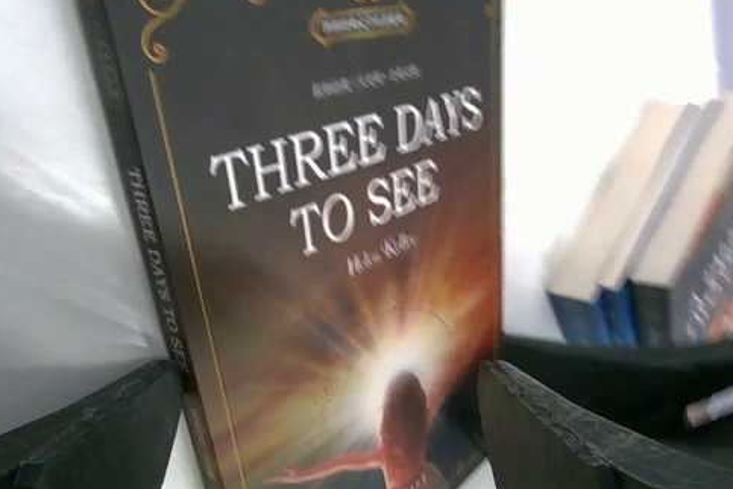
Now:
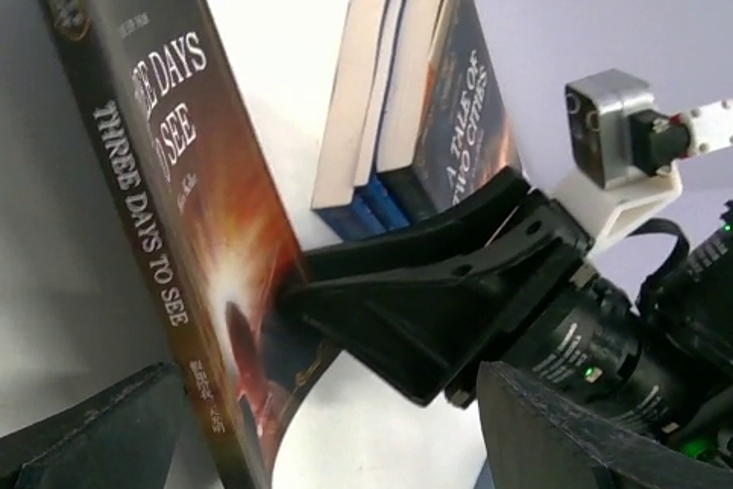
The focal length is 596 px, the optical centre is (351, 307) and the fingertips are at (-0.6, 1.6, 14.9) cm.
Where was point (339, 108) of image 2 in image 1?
[608, 206]
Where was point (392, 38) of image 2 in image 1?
[679, 153]
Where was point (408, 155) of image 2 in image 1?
[664, 273]
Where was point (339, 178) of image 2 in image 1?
[584, 272]
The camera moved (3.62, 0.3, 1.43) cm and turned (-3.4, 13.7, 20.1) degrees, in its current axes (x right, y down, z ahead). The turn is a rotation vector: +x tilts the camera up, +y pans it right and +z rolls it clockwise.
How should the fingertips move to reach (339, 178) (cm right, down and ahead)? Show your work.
Same point in image 1: (584, 272)
Lens distortion: small
Corrected for the turn = (584, 272) rotated by (3.4, -13.7, -20.1) degrees = (405, 190)
Parallax in x = 405 - 339 = 66 px
Pixels from centre = 405 - 351 = 54 px
Depth = (focal length * move right - pixels from centre * move ahead) / parallax = (596 * 3.62 - 54 * 1.43) / 66 = (2157.52 - 77.22) / 66 = 2080.3 / 66 = 31.5 cm
Right of the camera = (x - centre x) * depth / focal length = (339 - 351) * 31.5 / 596 = -0.6 cm
Down from the camera = (y - centre y) * depth / focal length = (178 - 307) * 31.5 / 596 = -6.8 cm
Offset = (right, down, depth) - fingertips = (-0.6, -6.8, 31.5) - (-0.6, 1.6, 14.9) = (0.0, -8.4, 16.6) cm
Between the fingers? no
